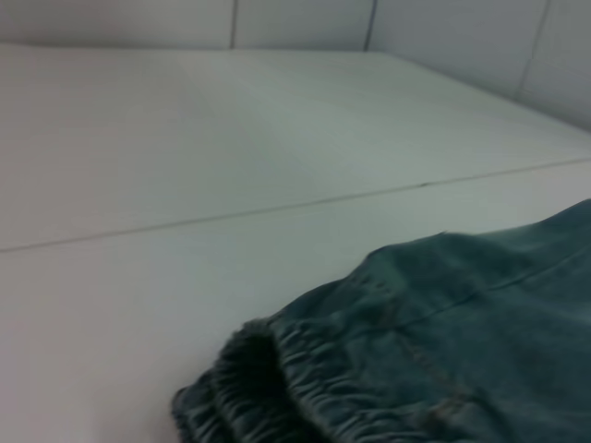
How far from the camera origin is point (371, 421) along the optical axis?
0.934ft

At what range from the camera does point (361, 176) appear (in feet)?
2.02

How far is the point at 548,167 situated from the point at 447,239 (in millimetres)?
365

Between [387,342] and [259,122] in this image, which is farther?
[259,122]

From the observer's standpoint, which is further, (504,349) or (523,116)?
(523,116)

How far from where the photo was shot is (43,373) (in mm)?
301

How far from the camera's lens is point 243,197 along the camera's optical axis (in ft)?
1.72

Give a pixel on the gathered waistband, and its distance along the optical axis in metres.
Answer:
(278, 370), 0.308 metres

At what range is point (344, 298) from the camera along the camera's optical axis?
14.75 inches

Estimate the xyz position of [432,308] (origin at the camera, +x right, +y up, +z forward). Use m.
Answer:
(0.101, -0.060, 0.399)

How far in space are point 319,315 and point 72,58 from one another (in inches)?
26.21

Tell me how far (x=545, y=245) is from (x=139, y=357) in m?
0.38

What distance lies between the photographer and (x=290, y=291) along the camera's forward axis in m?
0.40

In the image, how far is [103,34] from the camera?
0.92m

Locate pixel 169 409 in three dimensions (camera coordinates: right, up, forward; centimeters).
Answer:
(-6.2, -9.6, 29.3)

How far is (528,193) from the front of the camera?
653 mm

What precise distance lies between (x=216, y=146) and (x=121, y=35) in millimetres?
433

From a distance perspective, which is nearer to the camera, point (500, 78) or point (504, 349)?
point (504, 349)
